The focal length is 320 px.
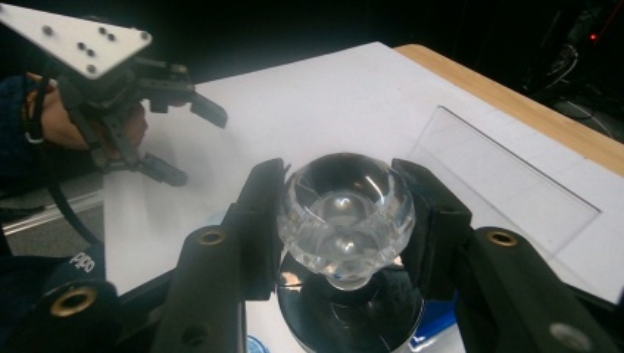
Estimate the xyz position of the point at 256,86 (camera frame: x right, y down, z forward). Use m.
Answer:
(-0.084, -0.139, 0.494)

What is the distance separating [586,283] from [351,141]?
0.831ft

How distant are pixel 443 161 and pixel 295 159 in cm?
15.8

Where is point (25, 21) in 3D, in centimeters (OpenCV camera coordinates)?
(-19.2, -10.4, 21.4)

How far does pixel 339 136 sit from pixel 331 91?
111mm

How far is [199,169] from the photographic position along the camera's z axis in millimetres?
358

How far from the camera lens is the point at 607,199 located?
317 mm

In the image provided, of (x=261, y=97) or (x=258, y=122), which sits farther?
(x=261, y=97)

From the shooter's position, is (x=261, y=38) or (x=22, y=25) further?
(x=261, y=38)

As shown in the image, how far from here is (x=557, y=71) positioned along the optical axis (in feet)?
5.164

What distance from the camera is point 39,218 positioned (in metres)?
1.145

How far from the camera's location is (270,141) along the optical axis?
392mm

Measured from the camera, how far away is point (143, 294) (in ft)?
0.203

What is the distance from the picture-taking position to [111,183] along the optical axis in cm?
34.6

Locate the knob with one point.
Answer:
(346, 211)

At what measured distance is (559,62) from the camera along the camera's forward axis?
1.574 m

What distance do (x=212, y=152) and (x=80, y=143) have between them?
12.9 centimetres

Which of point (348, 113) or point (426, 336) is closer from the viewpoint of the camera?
point (426, 336)
